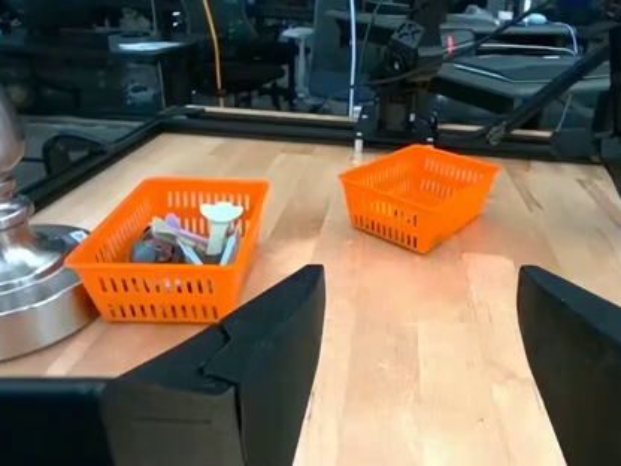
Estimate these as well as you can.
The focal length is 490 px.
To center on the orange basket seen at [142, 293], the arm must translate left.
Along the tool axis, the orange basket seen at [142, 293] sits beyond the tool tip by 19.1 centimetres.
